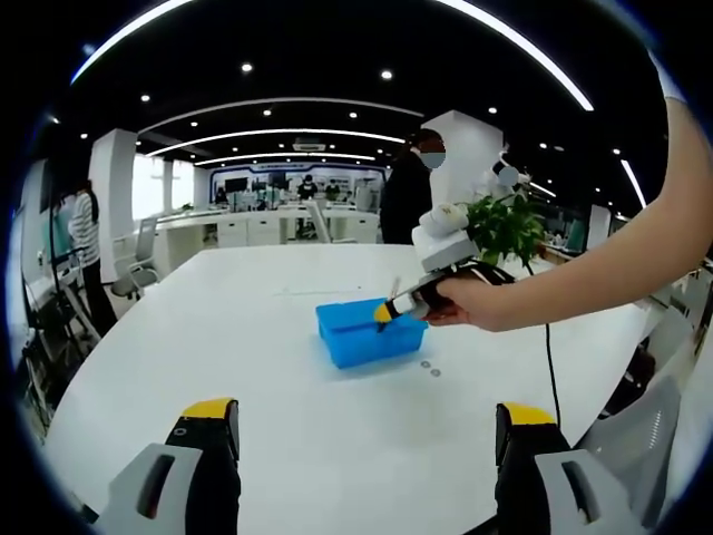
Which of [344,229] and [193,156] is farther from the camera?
[193,156]

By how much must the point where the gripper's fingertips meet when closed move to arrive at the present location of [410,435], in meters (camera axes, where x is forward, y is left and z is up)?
(0.124, -0.046, -0.116)

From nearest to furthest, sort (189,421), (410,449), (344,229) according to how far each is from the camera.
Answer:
(189,421) → (410,449) → (344,229)

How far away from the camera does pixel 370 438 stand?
23.4 centimetres

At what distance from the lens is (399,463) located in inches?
7.99

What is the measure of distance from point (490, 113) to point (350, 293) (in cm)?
352.4

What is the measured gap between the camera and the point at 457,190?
2.838 metres

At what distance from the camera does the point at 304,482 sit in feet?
0.562

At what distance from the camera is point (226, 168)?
451.0 centimetres

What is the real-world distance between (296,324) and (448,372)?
0.295 meters

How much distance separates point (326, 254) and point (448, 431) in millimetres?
810

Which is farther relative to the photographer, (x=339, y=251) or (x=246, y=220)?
(x=246, y=220)

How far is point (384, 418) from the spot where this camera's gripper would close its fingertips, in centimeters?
18.0

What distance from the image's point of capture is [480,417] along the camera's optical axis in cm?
25.9

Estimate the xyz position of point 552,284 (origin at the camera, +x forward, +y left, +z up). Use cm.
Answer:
(17.9, -17.9, 0.4)

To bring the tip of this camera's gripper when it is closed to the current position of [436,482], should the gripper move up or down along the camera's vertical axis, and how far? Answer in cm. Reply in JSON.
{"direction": "down", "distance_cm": 14.3}

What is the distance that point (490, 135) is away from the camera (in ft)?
8.386

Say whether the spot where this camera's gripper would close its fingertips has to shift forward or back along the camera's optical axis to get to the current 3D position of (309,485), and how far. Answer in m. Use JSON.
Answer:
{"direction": "forward", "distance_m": 0.053}

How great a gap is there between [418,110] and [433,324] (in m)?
4.072

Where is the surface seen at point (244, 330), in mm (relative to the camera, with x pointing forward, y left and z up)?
(407, 241, -80)

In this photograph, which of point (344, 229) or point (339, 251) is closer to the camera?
point (339, 251)

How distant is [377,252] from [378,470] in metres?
0.905

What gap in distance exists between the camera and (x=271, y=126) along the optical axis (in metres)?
3.598

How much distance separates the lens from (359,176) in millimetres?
4869

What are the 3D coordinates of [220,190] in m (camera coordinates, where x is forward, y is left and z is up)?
(4.457, 3.569, 2.377)

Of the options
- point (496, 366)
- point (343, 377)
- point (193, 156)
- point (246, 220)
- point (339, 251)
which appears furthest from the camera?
point (193, 156)

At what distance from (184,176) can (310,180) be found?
3444mm
